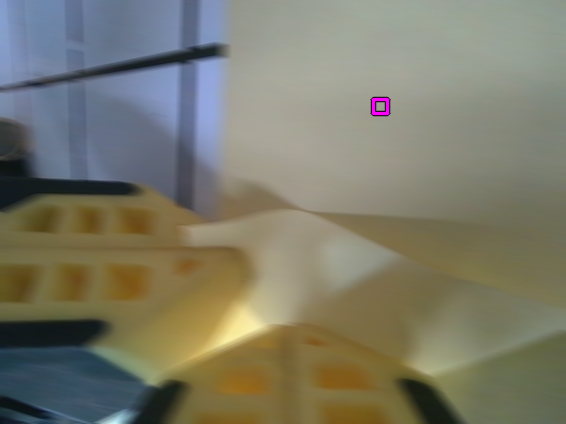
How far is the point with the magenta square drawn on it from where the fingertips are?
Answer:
The point with the magenta square drawn on it is 2.5 inches away.
